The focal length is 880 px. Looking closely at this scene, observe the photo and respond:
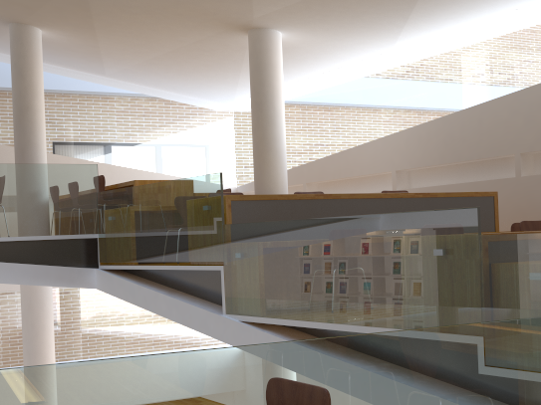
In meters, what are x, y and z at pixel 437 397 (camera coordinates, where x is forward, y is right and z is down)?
(3.74, 0.71, 0.83)

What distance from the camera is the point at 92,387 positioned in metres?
3.09

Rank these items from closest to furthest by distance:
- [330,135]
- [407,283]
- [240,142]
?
[407,283], [330,135], [240,142]

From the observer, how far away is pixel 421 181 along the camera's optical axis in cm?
1171

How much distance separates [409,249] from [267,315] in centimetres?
171

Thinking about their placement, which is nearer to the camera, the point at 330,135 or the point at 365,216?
the point at 365,216

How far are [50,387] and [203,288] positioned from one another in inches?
207

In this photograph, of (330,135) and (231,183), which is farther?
(231,183)

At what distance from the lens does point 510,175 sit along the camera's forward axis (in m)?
10.4

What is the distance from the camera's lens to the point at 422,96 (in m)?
11.5

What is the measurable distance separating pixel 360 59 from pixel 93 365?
9.80m

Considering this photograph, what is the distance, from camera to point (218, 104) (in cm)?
1583

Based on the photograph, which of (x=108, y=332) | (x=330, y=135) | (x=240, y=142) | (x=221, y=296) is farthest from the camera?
(x=240, y=142)

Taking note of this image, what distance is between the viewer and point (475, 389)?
383 cm

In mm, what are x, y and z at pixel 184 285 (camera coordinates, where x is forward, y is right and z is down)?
(8570, -835, 807)

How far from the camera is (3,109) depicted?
13.9m

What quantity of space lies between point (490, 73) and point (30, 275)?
5737mm

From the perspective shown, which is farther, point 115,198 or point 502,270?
point 115,198

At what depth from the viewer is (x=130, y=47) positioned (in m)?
12.6

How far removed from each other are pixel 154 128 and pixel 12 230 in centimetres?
625

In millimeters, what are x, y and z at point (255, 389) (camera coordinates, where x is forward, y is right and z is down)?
(3368, -57, 720)

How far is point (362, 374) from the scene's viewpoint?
358 centimetres

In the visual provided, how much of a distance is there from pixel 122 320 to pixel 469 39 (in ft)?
24.2
